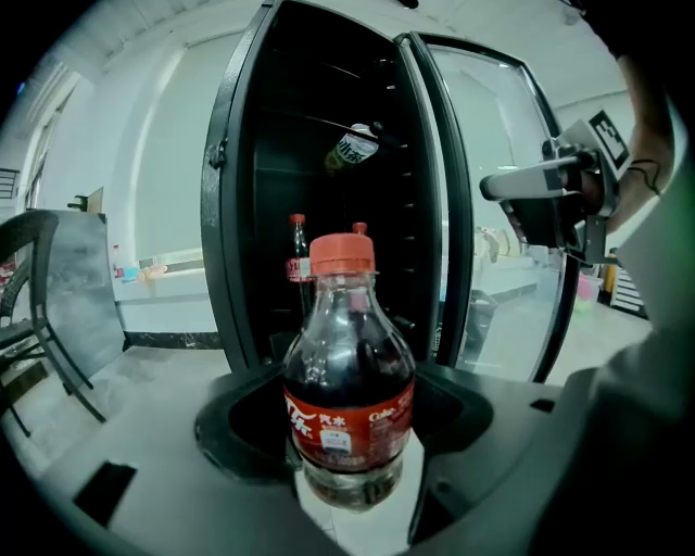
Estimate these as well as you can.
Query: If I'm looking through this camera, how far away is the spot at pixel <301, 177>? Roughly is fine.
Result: roughly 17 inches
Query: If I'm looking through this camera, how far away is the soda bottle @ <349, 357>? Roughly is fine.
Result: roughly 3 inches
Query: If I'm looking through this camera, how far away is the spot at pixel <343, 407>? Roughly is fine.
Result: roughly 3 inches
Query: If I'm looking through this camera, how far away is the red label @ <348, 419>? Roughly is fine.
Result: roughly 3 inches
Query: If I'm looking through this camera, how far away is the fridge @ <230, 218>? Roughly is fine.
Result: roughly 6 inches
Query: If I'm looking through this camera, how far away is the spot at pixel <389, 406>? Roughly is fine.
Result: roughly 3 inches
